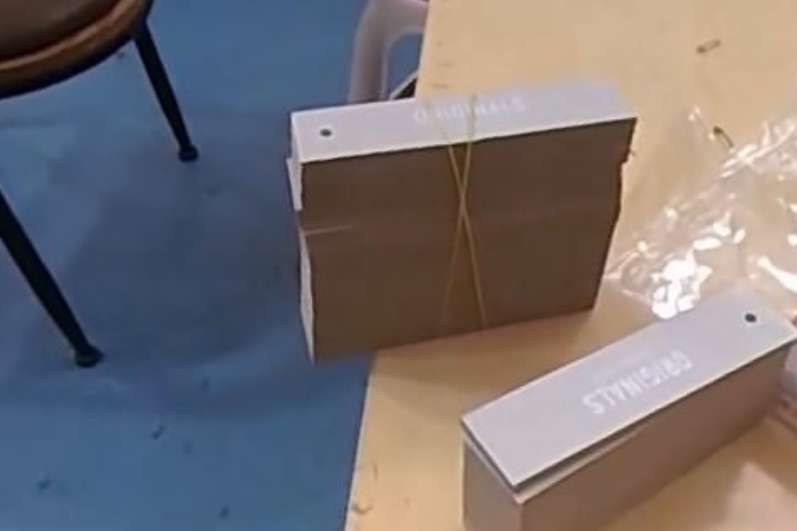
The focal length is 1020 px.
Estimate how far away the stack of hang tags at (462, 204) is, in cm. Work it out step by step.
Endpoints: (292, 208), (620, 208)
Actual size ≈ 13.1 cm
Size in pixels = 620 - 292 = 328 px
Distance from the camera = focal length · actual size / size in pixels = 1020 · 13.1 / 328 = 40.7 cm
